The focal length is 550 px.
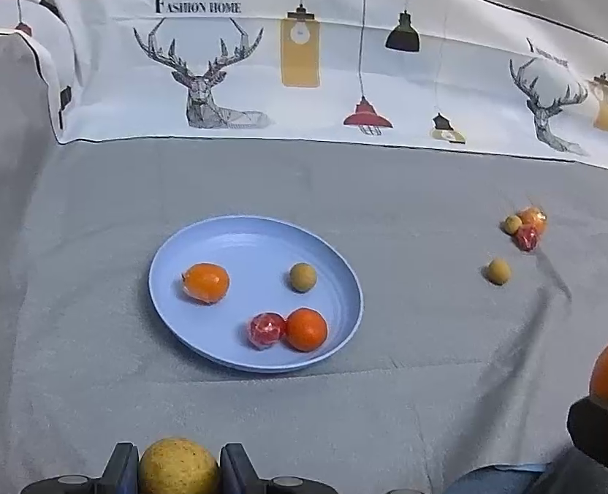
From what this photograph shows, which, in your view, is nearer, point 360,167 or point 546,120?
point 360,167

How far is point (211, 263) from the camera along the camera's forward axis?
49.7 centimetres

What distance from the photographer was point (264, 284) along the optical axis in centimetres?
52.6

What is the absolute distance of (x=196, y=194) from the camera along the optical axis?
0.632 meters

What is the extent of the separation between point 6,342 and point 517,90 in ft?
2.929

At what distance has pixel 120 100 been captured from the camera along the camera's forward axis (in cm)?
75.8

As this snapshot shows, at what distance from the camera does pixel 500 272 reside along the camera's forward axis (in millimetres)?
611

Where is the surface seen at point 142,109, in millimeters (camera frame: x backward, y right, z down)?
(-759, -227, -207)

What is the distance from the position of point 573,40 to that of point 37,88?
90.0 cm

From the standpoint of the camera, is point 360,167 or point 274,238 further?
point 360,167

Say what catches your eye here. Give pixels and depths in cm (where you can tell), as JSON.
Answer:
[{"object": "small yellow fruit", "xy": [177, 481], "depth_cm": 11.8}, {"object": "red fruit", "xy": [267, 330], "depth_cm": 45.9}, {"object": "orange fruit", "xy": [205, 283], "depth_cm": 48.5}, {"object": "small yellow-green fruit", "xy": [302, 277], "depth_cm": 52.9}, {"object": "printed pillow band", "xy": [344, 71]}, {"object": "blue plate", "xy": [198, 245], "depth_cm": 54.1}]

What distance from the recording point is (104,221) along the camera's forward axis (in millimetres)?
565

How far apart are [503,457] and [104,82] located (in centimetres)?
70.7

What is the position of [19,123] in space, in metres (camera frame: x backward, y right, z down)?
(-0.502, -0.287, -0.138)

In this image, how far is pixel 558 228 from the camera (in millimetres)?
730

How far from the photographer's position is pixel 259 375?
1.469 ft

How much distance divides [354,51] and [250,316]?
526 millimetres

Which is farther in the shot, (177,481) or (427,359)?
(427,359)
